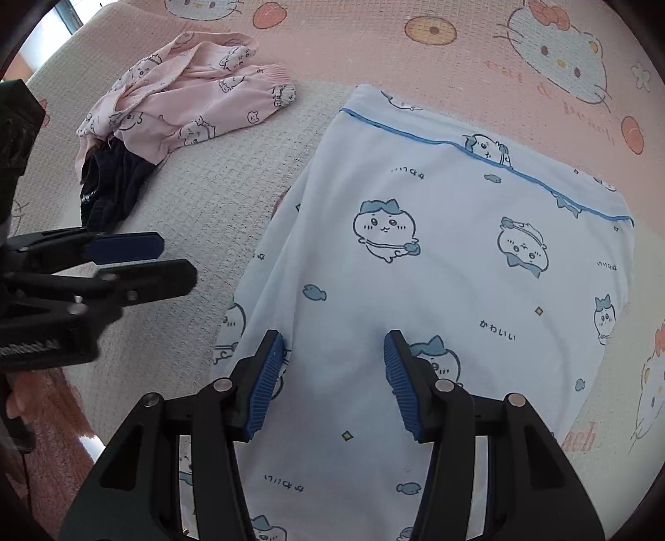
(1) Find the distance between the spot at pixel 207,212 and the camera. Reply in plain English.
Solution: The camera is separated from the spot at pixel 207,212 by 17.7 cm.
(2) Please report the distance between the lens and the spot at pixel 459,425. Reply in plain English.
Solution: The spot at pixel 459,425 has a depth from the camera of 6.6 cm.
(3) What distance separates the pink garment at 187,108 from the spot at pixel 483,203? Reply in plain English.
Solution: The 3D distance between the pink garment at 187,108 and the spot at pixel 483,203 comes to 28.4 cm.
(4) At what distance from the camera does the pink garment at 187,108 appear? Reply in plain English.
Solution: As far as I can tell, the pink garment at 187,108 is 18.3 cm from the camera.
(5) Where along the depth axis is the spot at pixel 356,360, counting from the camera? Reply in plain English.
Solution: The camera depth at the spot at pixel 356,360 is 14.9 cm.
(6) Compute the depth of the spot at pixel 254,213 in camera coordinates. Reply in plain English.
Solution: The z-distance from the camera to the spot at pixel 254,213 is 17.2 cm.
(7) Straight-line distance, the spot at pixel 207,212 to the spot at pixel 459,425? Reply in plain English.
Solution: Measured point to point, the spot at pixel 207,212 and the spot at pixel 459,425 are 20.2 cm apart.
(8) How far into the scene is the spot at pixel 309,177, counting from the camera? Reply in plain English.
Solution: The spot at pixel 309,177 sits 17.8 cm from the camera.
